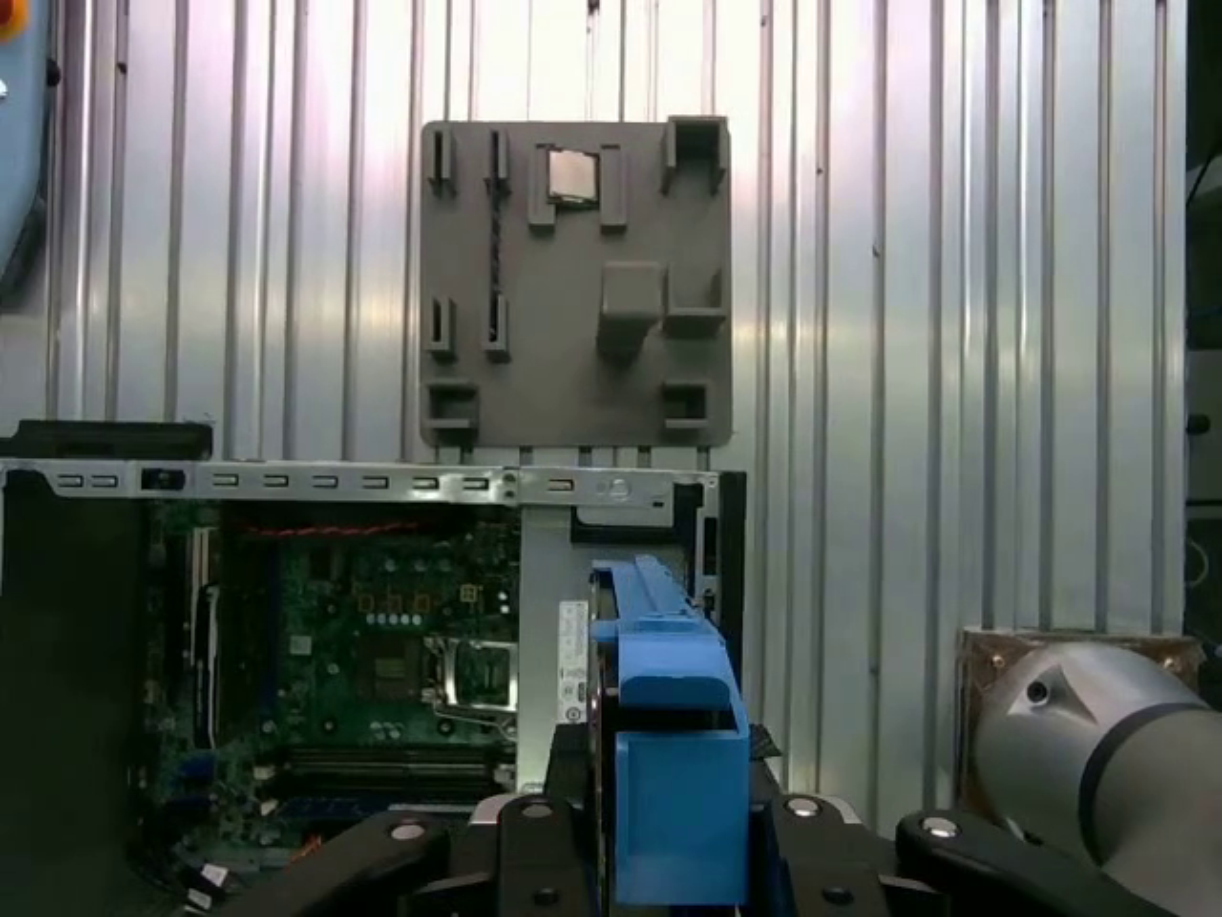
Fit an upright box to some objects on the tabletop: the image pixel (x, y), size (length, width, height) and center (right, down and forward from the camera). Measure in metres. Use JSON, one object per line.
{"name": "gray plastic fixture board", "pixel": [575, 287], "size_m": [0.212, 0.204, 0.148], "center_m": [-0.021, -0.118, 0.442]}

